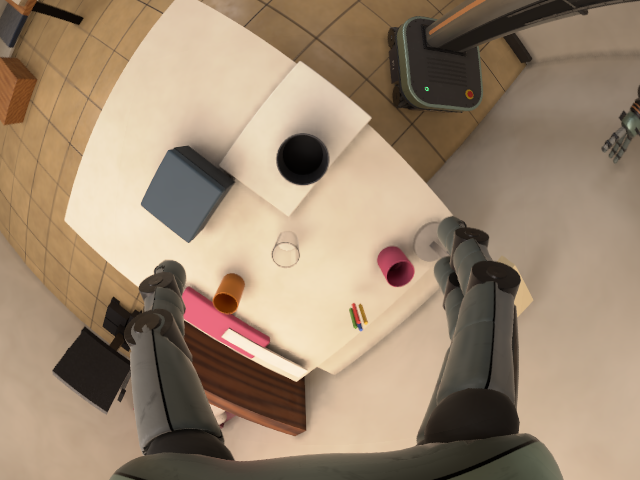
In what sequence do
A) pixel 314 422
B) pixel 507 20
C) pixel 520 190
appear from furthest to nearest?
pixel 314 422 → pixel 520 190 → pixel 507 20

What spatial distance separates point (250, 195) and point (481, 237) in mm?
602

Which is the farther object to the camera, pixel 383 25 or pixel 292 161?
pixel 383 25

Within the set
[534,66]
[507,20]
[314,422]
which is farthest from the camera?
[534,66]

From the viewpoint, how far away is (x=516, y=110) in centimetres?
99.2

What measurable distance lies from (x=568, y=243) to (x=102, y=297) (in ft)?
8.856

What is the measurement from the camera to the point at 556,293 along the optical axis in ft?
1.537

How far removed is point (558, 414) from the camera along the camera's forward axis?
293 millimetres

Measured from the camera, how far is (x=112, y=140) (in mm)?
536

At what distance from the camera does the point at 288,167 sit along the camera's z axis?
59.2cm

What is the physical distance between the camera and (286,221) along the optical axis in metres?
0.668

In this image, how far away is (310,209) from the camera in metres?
0.660

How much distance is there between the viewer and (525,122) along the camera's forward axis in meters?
0.892

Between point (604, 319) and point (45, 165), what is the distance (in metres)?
2.886

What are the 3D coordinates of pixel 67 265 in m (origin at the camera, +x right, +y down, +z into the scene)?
(-2.072, 0.209, 1.424)

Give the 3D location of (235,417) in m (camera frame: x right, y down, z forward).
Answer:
(-0.561, 1.178, 1.394)

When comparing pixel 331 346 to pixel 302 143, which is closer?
pixel 302 143

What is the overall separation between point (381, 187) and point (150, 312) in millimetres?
631

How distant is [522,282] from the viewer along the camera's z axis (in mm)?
384

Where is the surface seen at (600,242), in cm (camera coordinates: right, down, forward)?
(73.9, 0.7, 40.1)

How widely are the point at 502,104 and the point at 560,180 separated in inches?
32.80

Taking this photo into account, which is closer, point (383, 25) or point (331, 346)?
point (331, 346)

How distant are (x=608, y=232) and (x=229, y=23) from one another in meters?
1.112
